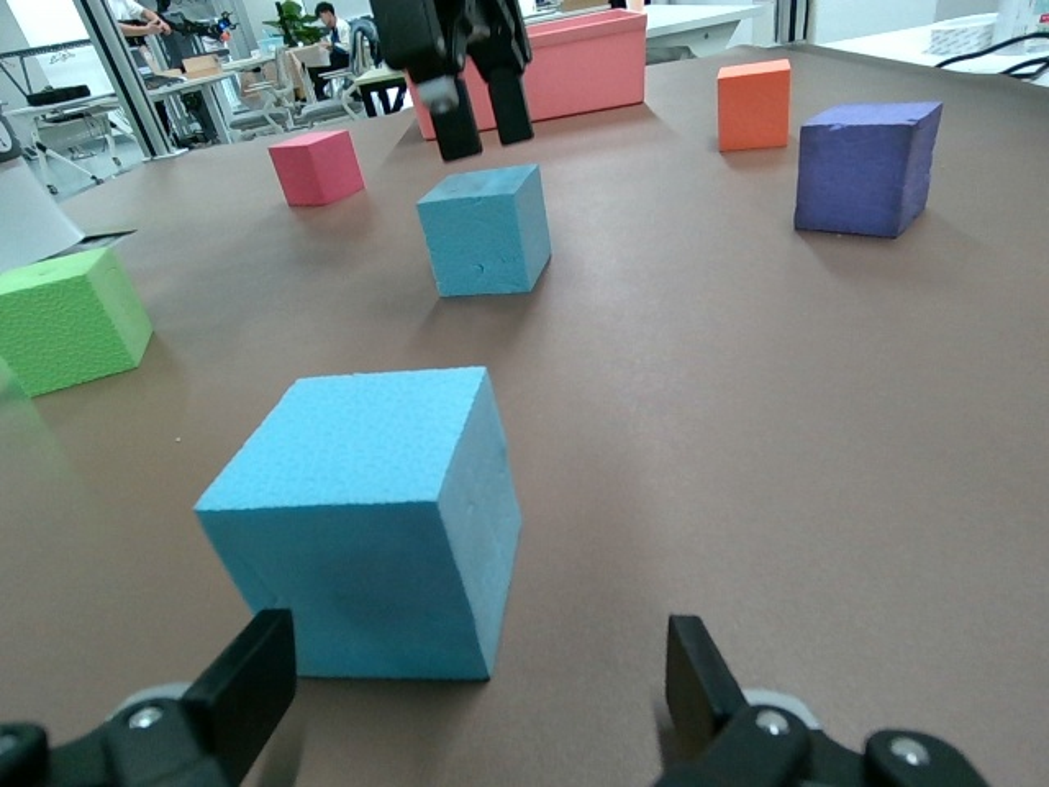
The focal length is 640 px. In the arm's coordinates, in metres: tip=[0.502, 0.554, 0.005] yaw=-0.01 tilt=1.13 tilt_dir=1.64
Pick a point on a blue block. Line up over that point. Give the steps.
Blue block: pixel (366, 515)
Going straight down, the gripper lands at: (486, 627)
Gap right in the picture ~ -0.017 m
Gap up in the picture ~ -0.003 m
Picture right, in the arm's axes = (cos(yaw), sin(yaw)) = (cos(-0.01), sin(-0.01)) = (1.000, -0.010)
Picture up, in the arm's axes = (-sin(yaw), cos(yaw)) = (0.010, 1.000)
Move = gap right * picture right + gap up * picture up = -0.017 * (1.000, -0.010) + (-0.003) * (0.010, 1.000) = (-0.017, -0.003) m
Target = tip + move = (0.502, 0.554) + (-0.017, -0.003) = (0.485, 0.551) m
Distance to move = sqrt((-0.017)**2 + (-0.003)**2) = 0.017 m
Already lined up (within 0.02 m)? 0.017 < 0.02, so yes
